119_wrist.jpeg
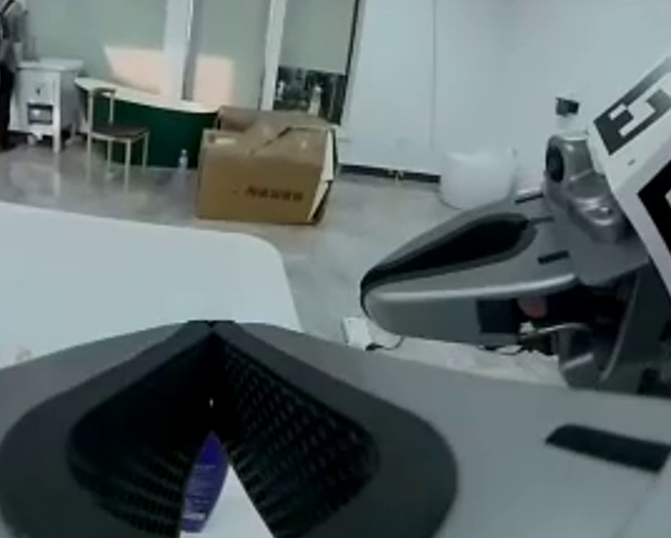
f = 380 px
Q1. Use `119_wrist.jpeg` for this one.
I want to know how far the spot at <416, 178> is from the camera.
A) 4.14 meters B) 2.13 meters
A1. A

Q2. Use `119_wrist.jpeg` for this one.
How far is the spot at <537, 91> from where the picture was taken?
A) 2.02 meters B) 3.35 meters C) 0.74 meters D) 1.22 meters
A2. B

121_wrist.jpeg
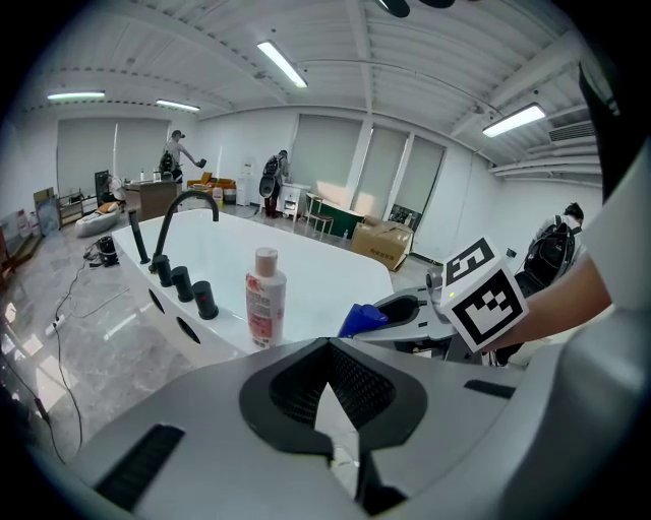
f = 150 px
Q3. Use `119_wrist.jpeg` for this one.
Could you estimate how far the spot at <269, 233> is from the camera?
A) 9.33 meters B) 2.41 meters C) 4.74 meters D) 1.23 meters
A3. B

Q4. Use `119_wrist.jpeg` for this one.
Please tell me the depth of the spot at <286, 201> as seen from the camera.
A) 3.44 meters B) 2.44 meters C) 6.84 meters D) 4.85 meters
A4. B

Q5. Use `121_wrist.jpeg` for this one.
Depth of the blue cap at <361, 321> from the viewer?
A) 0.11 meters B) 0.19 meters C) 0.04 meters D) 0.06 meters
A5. B

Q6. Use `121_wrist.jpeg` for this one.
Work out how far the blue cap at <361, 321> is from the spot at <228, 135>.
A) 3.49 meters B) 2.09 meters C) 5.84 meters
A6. C

